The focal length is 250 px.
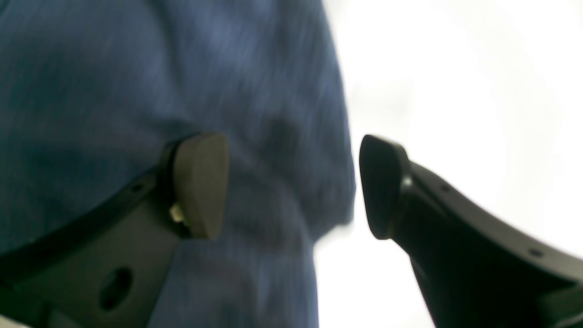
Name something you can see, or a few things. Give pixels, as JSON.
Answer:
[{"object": "T-shirt", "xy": [160, 90]}]

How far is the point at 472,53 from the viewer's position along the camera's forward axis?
0.663ft

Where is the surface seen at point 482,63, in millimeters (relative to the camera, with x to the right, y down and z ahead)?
(156, -83, 204)

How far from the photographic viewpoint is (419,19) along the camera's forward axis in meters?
0.195

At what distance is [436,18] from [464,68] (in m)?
0.046

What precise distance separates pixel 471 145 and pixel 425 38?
0.095 m

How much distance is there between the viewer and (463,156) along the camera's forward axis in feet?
0.684

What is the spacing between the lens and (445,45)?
19.9 cm

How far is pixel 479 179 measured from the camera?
8.36 inches

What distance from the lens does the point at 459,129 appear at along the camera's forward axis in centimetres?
20.6

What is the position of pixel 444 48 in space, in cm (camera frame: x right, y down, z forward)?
(12.2, -9.3, 19.9)

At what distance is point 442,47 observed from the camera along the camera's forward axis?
0.651 feet

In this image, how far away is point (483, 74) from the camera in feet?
0.672
